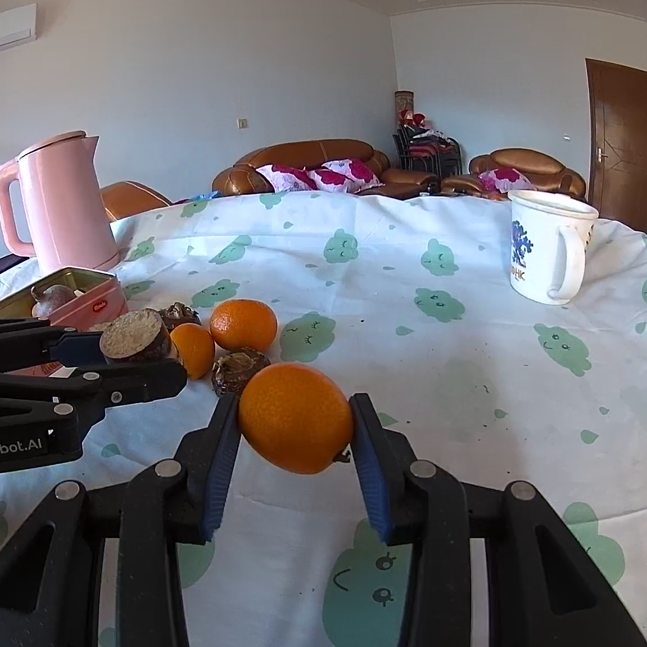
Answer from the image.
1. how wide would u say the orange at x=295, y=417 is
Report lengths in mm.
37 mm
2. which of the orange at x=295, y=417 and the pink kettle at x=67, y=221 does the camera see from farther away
The pink kettle
